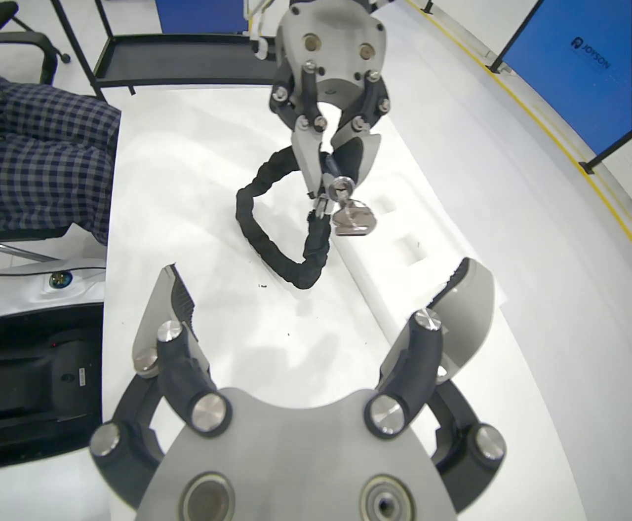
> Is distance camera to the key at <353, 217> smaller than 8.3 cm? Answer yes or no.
no
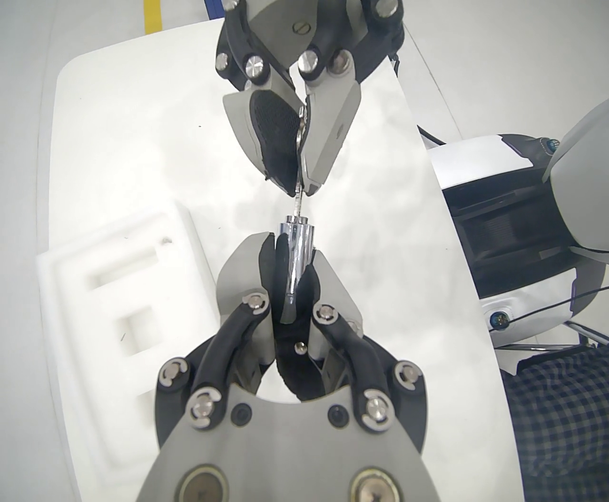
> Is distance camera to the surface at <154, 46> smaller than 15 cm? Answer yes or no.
no
